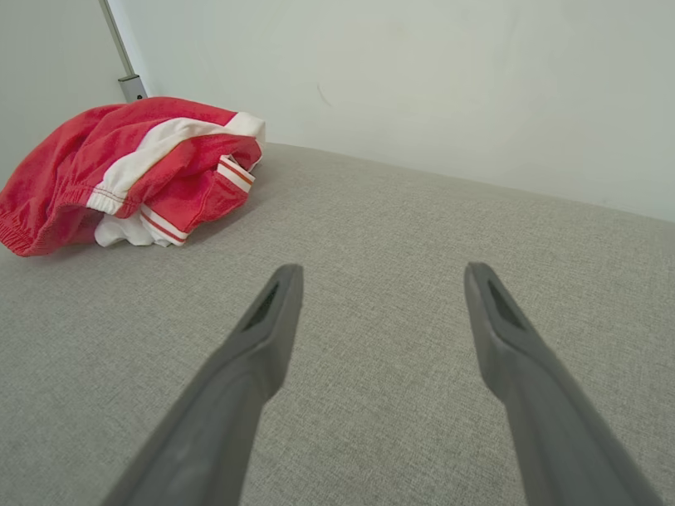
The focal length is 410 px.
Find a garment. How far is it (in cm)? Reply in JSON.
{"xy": [136, 172], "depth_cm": 29.6}
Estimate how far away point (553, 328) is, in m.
0.227
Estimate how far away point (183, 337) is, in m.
0.246
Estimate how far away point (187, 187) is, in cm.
32.2
